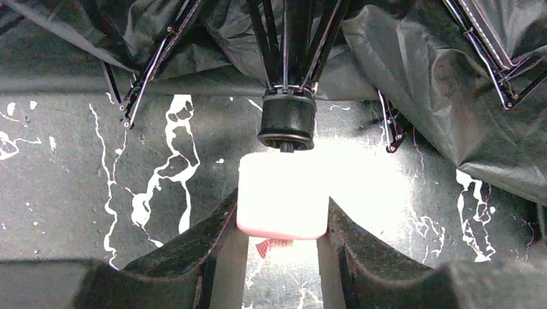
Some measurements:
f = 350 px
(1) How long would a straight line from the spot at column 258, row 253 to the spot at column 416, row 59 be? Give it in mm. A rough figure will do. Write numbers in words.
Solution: one hundred forty-nine millimetres
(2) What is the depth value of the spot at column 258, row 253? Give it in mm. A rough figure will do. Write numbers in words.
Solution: two hundred twenty-nine millimetres
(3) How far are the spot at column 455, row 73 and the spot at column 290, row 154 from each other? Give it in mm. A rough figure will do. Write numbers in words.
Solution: one hundred twenty millimetres
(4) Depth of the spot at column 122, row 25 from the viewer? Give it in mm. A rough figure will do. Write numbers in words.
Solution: one hundred seventy-six millimetres
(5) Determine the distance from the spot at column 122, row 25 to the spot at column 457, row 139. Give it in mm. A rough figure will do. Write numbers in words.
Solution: one hundred eighty-five millimetres
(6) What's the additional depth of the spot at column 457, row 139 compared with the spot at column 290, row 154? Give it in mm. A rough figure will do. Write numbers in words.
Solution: seventy-six millimetres
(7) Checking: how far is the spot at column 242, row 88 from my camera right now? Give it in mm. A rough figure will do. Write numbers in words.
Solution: two hundred twenty-one millimetres
